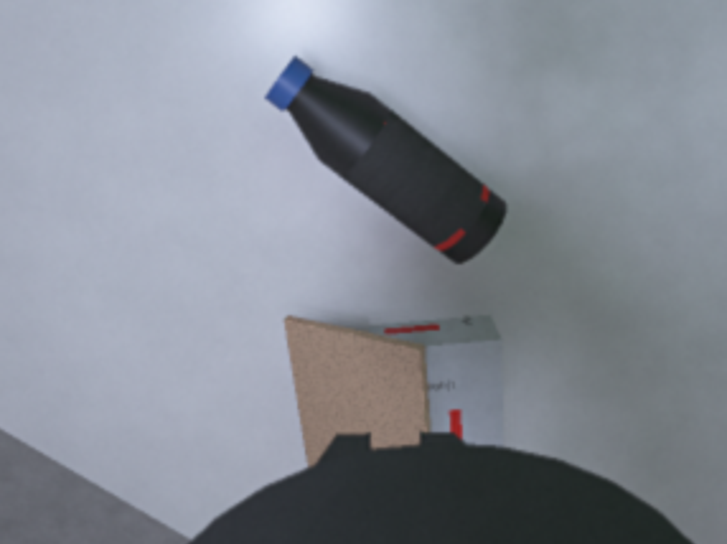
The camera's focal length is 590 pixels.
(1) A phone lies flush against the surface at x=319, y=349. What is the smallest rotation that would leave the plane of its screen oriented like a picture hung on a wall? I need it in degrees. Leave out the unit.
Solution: 58
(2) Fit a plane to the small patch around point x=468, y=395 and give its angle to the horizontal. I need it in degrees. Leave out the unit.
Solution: 0
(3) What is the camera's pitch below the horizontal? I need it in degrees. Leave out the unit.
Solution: 66
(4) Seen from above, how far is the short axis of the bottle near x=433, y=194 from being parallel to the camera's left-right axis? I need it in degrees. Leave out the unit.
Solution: 49
